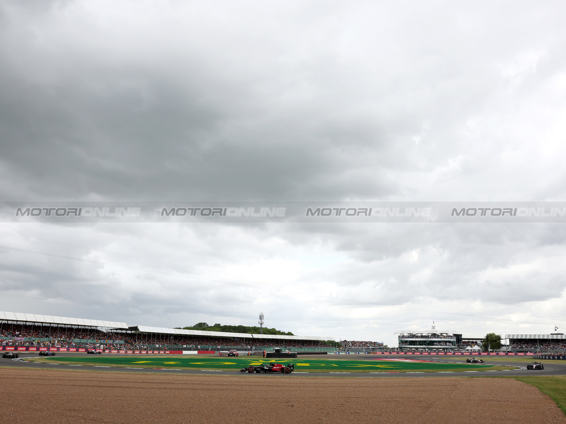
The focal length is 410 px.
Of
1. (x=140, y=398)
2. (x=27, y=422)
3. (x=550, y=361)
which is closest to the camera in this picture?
(x=27, y=422)

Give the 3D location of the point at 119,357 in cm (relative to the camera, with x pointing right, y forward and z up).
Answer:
(-2518, 6458, -2240)

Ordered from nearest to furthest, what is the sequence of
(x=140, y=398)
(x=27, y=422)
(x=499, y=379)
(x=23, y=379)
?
1. (x=27, y=422)
2. (x=140, y=398)
3. (x=23, y=379)
4. (x=499, y=379)

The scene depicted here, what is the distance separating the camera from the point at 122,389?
24.5 meters

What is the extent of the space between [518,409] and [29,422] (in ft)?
72.3

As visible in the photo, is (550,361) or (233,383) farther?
(550,361)

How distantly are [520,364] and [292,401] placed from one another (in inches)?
2120

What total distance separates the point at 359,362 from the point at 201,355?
103 feet

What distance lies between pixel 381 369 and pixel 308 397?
2601 cm

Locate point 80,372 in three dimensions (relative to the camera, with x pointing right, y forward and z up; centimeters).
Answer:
(-1681, 3503, -1336)

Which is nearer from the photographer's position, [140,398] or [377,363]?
[140,398]

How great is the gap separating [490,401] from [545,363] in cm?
5208

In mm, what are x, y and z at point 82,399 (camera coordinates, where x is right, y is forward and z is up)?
(-9978, 21003, -9375)

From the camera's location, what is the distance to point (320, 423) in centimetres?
1691

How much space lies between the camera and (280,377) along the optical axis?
111ft

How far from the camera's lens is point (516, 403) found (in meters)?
22.1

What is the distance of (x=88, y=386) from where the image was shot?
84.5ft

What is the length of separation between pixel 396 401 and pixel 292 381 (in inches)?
429

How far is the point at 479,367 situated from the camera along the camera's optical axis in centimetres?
5241

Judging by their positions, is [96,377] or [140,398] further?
[96,377]

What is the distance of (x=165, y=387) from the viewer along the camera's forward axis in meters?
26.1

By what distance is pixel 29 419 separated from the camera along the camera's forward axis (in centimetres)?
1661

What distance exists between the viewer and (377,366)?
168 feet
